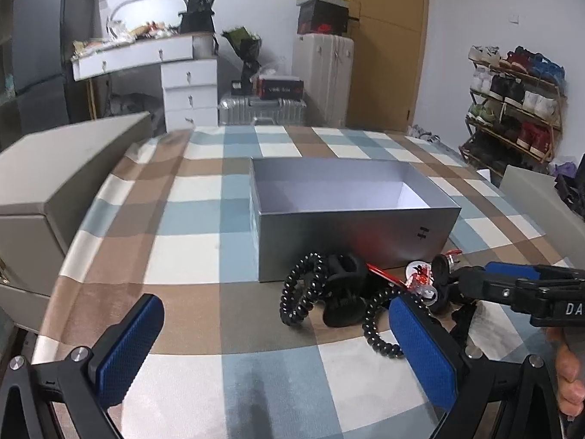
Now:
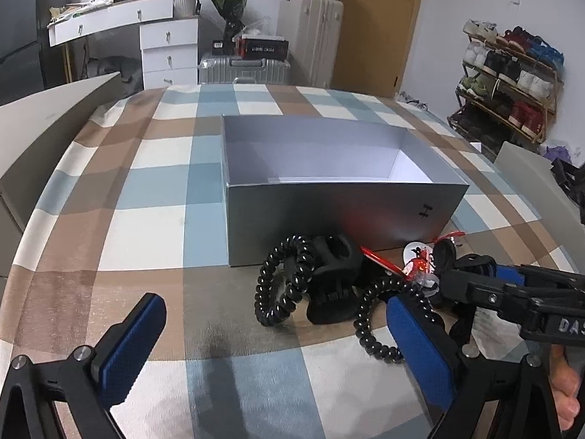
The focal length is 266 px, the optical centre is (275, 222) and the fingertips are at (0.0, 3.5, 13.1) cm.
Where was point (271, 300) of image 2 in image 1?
[293, 305]
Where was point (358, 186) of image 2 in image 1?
[367, 213]
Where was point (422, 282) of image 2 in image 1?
[421, 293]
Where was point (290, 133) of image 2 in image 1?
[309, 172]
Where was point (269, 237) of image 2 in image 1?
[292, 258]
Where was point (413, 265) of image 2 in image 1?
[413, 278]
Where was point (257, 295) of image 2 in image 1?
[282, 303]
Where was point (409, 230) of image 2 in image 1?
[411, 250]
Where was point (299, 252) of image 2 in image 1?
[316, 265]
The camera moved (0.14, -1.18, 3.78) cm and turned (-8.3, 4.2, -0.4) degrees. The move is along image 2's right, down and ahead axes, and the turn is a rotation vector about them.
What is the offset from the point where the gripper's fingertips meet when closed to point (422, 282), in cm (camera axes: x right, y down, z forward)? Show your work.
Match in image 1: (421, 293)
Lens distortion: too large to triangulate
Estimated depth: about 15.6 cm
Right of the camera: about 9.9 cm
Down from the camera: about 4.1 cm
From the fingertips = (right, down, depth) - fingertips = (9.9, 4.1, 15.6) - (0.0, 3.5, 13.1) = (9.9, 0.6, 2.5) cm
Is that point where the fingertips would close? no
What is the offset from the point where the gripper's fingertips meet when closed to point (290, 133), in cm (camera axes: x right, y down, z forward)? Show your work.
Match in image 1: (309, 172)
Lens distortion: small
With the camera's turn undone = (309, 172) rotated by (8.3, -4.2, 0.4) degrees = (291, 131)
Parallax in y = 131 - 133 = -2 px, too small to triangulate
Estimated depth: about 20.8 cm
Right of the camera: about 1.2 cm
Down from the camera: about -7.3 cm
From the fingertips = (right, down, depth) - fingertips = (1.2, -7.3, 20.8) - (0.0, 3.5, 13.1) = (1.2, -10.8, 7.7) cm
Is that point where the fingertips would close? no
